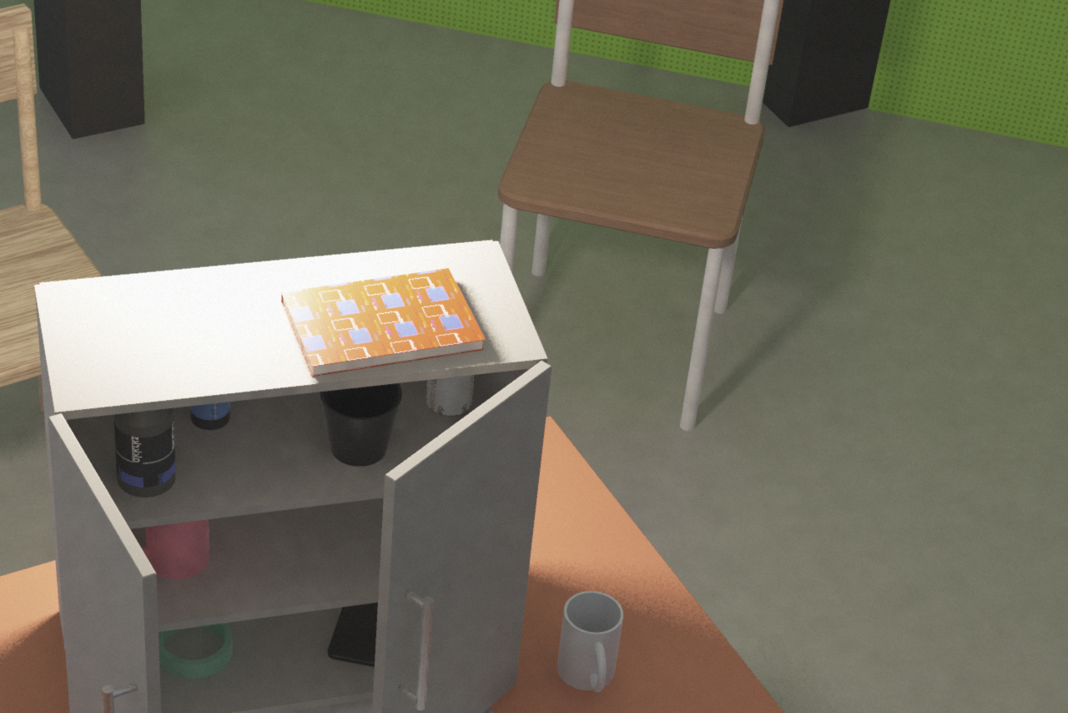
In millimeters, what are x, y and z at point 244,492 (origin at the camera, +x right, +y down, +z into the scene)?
(-315, 148, 2431)

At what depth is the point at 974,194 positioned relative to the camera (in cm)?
494.7

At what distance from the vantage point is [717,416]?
4287mm

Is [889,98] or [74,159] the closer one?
[74,159]

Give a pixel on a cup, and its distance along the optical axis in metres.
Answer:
(360, 422), 2.419 metres

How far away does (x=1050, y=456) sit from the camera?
4.28 m

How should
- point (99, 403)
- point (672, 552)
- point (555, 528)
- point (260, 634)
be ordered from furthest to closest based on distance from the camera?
point (672, 552) → point (555, 528) → point (260, 634) → point (99, 403)

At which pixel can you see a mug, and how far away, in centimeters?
(589, 640), 265.1 centimeters

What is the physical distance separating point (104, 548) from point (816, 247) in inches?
109.56

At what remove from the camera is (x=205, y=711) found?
2.61 m

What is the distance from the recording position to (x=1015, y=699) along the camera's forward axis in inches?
148.70

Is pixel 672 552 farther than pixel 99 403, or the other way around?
pixel 672 552

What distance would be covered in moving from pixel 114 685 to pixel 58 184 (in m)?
2.55

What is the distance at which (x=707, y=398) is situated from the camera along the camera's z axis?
170.29 inches

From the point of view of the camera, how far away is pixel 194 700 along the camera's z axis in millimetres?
2626

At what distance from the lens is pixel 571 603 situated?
8.828 feet

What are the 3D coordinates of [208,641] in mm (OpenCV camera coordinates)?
(-395, 345, 2700)

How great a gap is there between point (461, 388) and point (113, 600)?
504 millimetres

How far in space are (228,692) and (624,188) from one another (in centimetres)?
165.9
